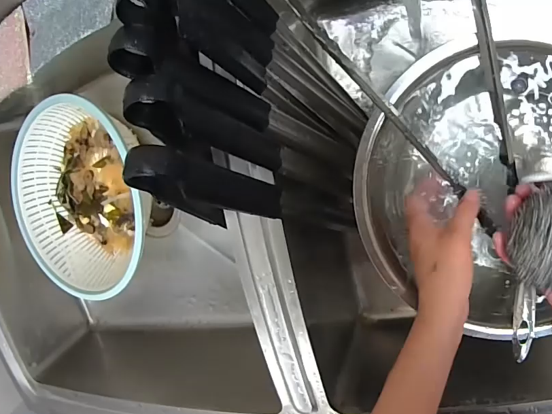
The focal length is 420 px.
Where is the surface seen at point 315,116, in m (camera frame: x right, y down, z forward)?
(0.030, -0.075, 0.341)

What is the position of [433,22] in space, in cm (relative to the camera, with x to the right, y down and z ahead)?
(16.1, -21.4, 41.9)

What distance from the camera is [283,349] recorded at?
0.362 m

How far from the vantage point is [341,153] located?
379mm

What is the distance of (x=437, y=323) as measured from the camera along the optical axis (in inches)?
11.24

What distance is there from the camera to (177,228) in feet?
2.041

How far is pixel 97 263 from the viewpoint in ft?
2.133

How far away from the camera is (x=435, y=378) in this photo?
28.1 cm

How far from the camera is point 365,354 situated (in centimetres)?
48.0

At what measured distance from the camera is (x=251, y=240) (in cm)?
34.5

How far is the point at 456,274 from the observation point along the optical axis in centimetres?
29.1
